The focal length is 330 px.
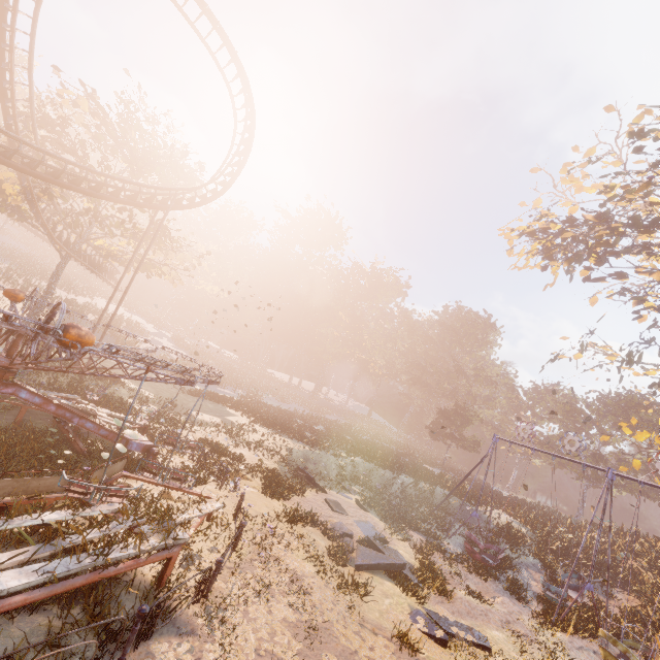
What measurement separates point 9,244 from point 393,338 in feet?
215

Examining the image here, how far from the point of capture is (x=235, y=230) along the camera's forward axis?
2413 inches

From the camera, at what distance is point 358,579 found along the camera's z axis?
1023 centimetres

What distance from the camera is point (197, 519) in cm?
801

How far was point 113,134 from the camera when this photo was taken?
79.2 ft

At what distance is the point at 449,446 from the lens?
4328cm

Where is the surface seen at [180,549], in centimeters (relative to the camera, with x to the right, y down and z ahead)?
(-304, 447, 673)

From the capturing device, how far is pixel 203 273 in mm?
59062

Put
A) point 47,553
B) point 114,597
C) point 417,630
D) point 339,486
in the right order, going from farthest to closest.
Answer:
point 339,486 → point 417,630 → point 114,597 → point 47,553

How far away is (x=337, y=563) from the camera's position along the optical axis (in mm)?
10383

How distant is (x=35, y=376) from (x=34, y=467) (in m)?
9.28

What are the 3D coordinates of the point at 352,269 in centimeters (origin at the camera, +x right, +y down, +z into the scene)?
(477, -1299, 7106)

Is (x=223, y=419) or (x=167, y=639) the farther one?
(x=223, y=419)

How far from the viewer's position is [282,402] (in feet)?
174

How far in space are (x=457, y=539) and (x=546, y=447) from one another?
119 ft

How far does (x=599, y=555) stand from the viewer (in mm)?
22203

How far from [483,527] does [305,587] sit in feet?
62.9

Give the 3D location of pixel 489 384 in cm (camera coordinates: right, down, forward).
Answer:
(2731, 928, 5656)

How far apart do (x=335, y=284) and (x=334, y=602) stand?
67.4m

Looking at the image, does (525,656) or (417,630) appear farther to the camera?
(525,656)

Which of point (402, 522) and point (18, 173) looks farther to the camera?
point (18, 173)

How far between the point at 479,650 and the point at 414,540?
6.74 m

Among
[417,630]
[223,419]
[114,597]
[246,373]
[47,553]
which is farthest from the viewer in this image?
[246,373]
